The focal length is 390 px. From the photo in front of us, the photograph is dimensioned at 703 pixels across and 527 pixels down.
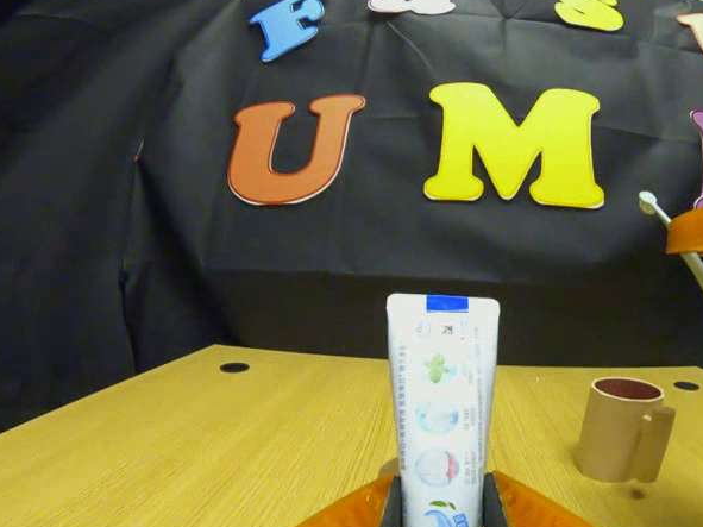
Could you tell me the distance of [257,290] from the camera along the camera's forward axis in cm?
75.8

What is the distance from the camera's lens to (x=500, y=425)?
38.7 cm

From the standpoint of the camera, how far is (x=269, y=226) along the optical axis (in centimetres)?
75.9

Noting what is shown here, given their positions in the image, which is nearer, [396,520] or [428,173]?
[396,520]

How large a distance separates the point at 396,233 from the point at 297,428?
440mm

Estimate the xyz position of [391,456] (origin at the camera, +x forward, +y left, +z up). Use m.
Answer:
(0.330, -0.032, -0.214)

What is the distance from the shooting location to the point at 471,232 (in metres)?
0.673

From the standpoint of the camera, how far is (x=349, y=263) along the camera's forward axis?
71.9 centimetres

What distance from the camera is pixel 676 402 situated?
0.383m

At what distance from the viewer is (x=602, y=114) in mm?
616

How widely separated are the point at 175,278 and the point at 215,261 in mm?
118

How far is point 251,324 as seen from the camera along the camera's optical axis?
772mm

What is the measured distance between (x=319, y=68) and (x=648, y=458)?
38.39 inches

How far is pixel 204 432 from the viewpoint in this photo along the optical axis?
0.378 meters

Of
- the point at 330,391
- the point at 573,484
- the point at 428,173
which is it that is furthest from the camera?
the point at 428,173

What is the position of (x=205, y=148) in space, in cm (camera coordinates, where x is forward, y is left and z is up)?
(79.0, 34.2, 30.3)

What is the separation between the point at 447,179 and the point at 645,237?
412 millimetres

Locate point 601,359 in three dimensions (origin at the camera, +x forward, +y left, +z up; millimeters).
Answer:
(607, -486, -204)

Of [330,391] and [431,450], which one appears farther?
[330,391]

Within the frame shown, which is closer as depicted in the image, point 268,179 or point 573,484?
point 573,484

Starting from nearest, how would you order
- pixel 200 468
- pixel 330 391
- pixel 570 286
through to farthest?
pixel 200 468, pixel 330 391, pixel 570 286

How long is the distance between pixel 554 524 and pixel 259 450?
33.6 cm

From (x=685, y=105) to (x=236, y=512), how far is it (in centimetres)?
112.4
